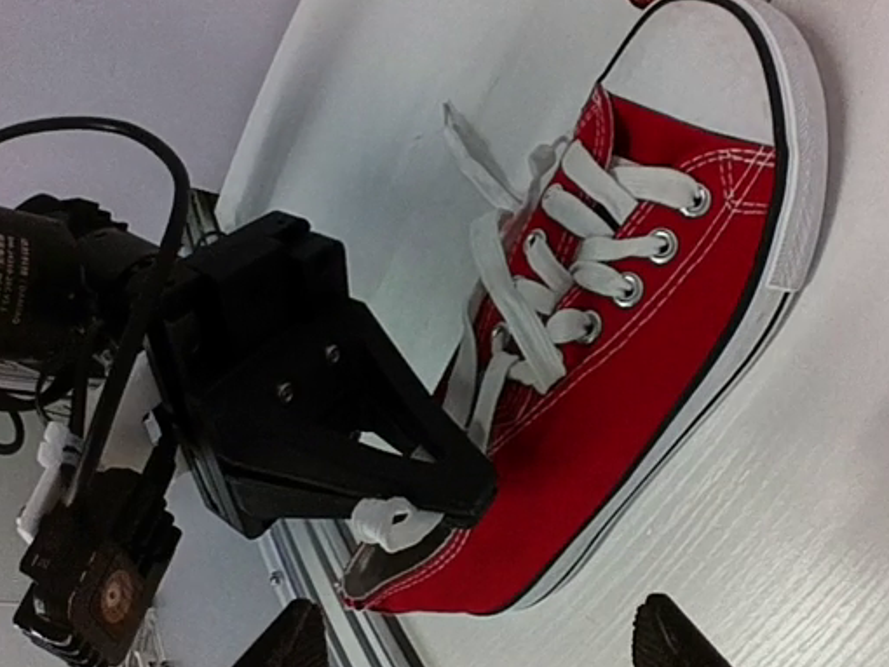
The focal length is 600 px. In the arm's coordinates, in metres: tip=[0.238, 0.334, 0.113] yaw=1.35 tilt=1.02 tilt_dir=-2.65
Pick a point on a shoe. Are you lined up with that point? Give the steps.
Shoe: pixel (645, 267)
Where the gripper would land, going straight down: (752, 539)
Error right in the image ≈ -0.007 m
Error up in the image ≈ 0.081 m
Image right, in the arm's axes = (cos(yaw), sin(yaw)) = (cos(1.35), sin(1.35)) = (0.219, 0.976)
Image up, in the arm's axes = (-sin(yaw), cos(yaw)) = (-0.976, 0.219)
Move = error right × image right + error up × image up = -0.007 × (0.219, 0.976) + 0.081 × (-0.976, 0.219) = (-0.081, 0.011) m
Target = tip + move = (0.238, 0.334) + (-0.081, 0.011) = (0.157, 0.345) m
Length of the move = √((-0.081)² + 0.011²) = 0.082 m
Lined up (within 0.02 m)? 0.082 ≥ 0.02, so no
